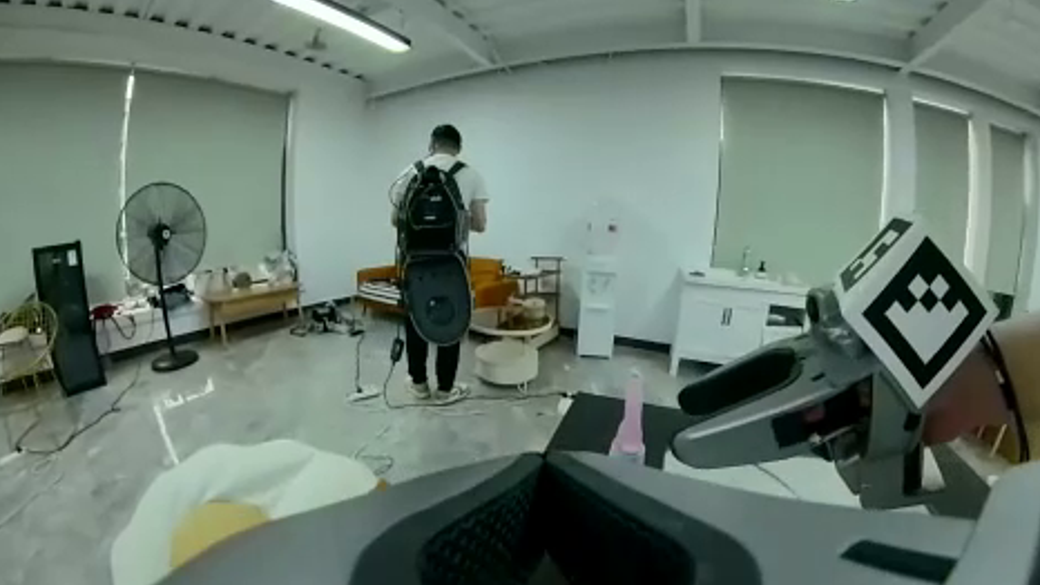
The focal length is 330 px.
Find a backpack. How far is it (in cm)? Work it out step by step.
Position in the image: (436, 206)
Endpoints: (432, 166), (432, 251)
Span in the image = 251 − 166 = 85 px
Real span ≈ 38.3 cm
Distance from the camera = focal length × real span / span in the image = 330 × 38.3 / 85 = 148.7 cm
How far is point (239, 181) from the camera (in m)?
2.70
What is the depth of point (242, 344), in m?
2.40
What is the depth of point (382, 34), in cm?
202.2
